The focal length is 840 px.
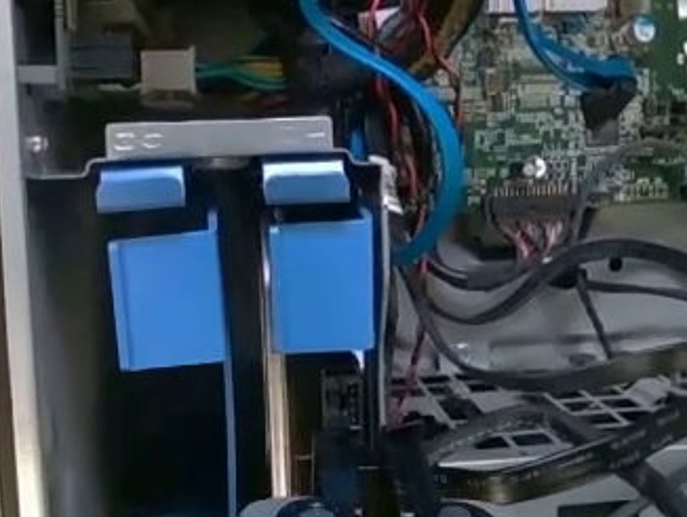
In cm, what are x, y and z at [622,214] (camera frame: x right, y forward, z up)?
(10.8, 32.8, 1.7)

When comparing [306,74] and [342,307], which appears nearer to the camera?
[342,307]

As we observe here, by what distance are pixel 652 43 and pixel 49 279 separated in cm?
24.4

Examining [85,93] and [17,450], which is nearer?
[17,450]

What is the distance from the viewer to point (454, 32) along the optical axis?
242 millimetres

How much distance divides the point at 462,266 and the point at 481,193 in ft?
0.094

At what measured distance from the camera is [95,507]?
0.216 metres

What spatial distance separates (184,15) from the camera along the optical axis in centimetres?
28.6

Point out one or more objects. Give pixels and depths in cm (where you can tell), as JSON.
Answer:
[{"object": "thin dark slab", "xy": [340, 429], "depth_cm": 17.5}, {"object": "blue cable", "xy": [317, 9]}]

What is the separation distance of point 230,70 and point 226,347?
88 mm

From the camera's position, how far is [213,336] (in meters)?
0.165

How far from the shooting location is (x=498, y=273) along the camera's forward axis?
30.9cm

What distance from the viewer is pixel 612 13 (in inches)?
12.10

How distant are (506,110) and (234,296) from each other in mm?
166

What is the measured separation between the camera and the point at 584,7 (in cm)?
30.0

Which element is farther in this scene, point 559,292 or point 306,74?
point 559,292

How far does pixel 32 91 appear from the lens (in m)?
0.151

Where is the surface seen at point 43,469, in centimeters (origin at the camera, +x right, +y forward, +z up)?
(-5.6, 15.4, -3.9)
